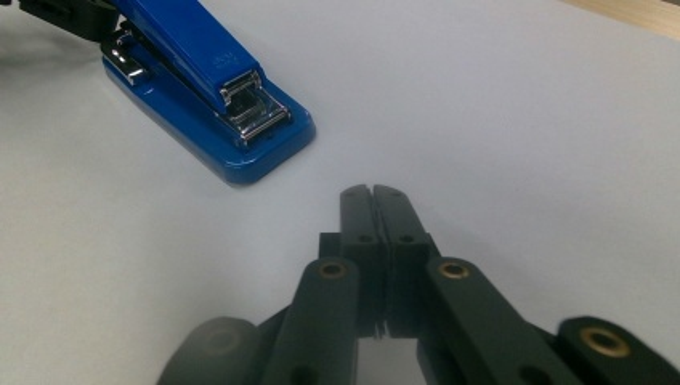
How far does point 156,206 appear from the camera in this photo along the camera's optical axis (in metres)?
0.146

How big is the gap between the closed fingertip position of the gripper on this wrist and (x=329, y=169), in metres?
0.048

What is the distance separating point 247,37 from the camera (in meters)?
0.218

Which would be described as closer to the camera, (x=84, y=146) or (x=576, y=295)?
(x=576, y=295)

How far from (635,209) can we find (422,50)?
5.26 inches

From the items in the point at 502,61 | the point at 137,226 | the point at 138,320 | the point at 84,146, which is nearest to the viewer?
the point at 138,320

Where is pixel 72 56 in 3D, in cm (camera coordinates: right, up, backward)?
(-16.2, 8.2, -21.0)

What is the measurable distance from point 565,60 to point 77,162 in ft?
0.861

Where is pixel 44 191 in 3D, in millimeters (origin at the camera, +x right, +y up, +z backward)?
(-129, 0, -151)

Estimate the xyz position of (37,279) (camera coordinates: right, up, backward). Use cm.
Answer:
(-11.1, -3.2, -12.8)

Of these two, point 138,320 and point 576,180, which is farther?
point 576,180

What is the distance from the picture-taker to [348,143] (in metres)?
0.165

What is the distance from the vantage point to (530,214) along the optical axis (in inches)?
5.53

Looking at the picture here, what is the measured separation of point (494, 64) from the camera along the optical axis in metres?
0.198

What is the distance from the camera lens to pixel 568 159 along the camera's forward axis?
15.7 cm

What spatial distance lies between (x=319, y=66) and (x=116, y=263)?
0.141 m

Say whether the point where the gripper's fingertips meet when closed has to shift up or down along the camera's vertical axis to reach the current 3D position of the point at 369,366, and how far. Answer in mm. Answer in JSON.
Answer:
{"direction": "down", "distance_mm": 48}

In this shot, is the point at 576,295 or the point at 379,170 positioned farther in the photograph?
the point at 379,170

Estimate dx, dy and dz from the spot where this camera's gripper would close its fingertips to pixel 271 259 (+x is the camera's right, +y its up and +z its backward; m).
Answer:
(-0.034, -0.019, -0.019)

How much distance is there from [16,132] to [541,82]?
27.3 centimetres

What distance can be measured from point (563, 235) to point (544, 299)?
3.0 cm

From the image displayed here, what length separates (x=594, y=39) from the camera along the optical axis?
0.212 meters

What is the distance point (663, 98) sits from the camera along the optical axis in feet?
0.588

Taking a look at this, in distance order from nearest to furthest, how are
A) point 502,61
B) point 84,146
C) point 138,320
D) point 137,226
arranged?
point 138,320, point 137,226, point 84,146, point 502,61

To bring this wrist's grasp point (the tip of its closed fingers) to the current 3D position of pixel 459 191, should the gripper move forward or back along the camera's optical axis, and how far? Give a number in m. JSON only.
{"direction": "forward", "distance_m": 0.035}

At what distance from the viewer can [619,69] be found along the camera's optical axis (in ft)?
0.635

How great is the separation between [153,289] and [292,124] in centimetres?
8.7
